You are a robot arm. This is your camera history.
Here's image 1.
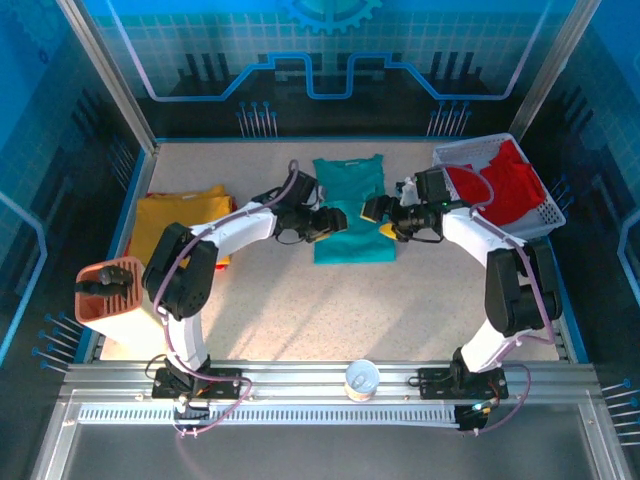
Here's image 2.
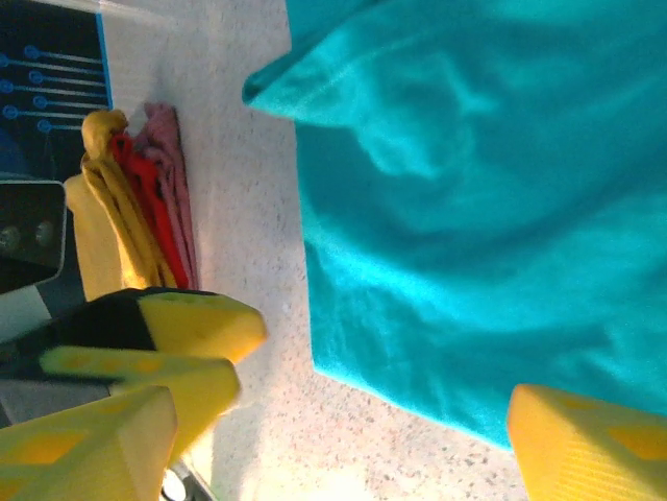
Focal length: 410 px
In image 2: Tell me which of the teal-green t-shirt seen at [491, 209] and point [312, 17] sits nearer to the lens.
That would be the teal-green t-shirt seen at [491, 209].
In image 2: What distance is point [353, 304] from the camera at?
235 millimeters.
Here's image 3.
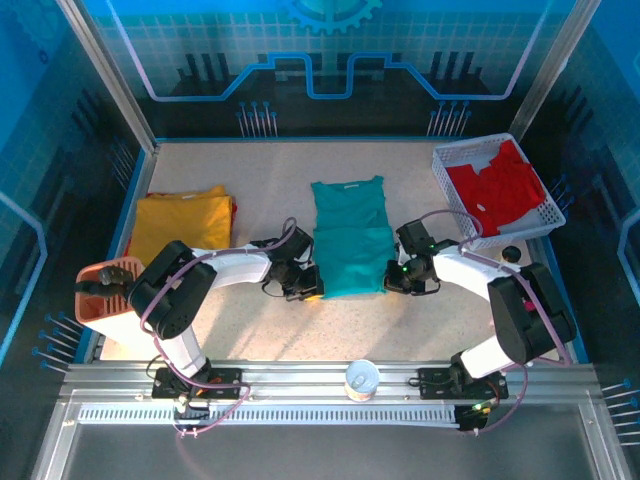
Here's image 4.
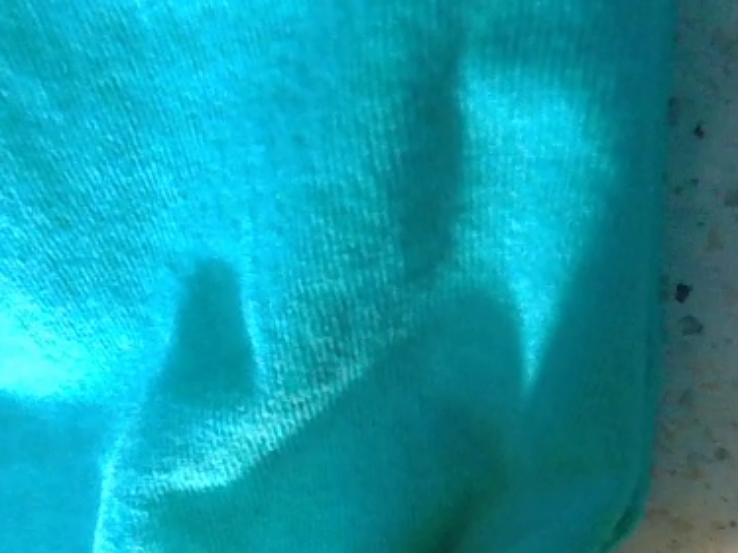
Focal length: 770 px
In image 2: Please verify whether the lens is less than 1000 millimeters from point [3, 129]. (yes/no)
yes
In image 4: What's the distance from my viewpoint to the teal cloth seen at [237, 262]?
Approximately 90 millimeters.
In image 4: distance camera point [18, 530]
119 millimeters from the camera.
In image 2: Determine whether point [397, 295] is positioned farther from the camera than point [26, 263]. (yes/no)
yes
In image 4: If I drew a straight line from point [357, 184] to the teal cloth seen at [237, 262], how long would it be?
Estimated: 19 millimeters.
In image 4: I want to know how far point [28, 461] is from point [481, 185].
It comes to 79 millimeters.
